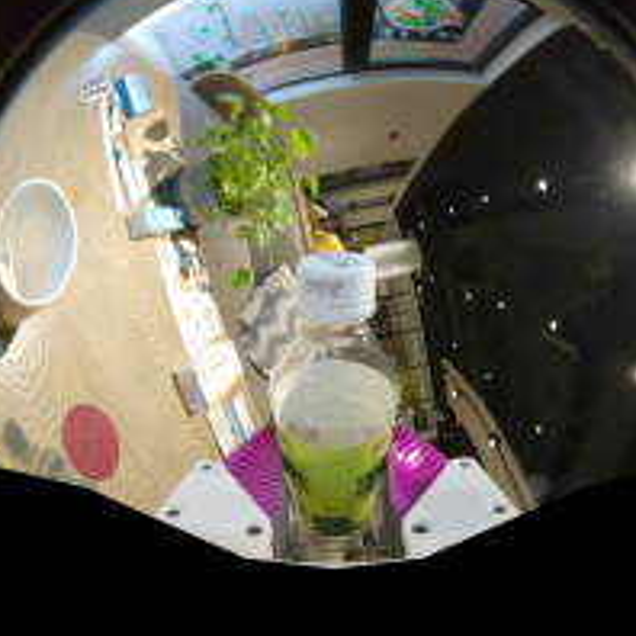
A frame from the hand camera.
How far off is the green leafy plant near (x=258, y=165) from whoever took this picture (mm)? 432
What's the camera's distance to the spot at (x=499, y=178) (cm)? 238.5
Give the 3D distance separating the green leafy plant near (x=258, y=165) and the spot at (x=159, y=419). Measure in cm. 44.1
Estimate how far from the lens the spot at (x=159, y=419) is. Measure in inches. 13.5
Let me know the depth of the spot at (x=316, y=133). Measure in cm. 204.2
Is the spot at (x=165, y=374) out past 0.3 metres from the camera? Yes.
